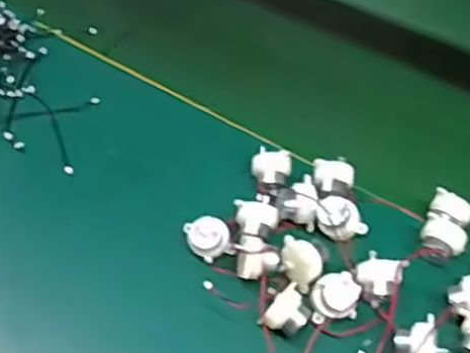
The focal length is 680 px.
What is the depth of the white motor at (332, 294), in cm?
49.2
